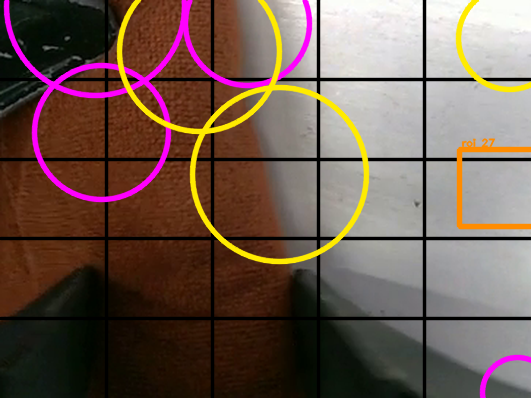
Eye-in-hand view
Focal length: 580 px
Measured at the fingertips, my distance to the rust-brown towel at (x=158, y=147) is 4 centimeters.
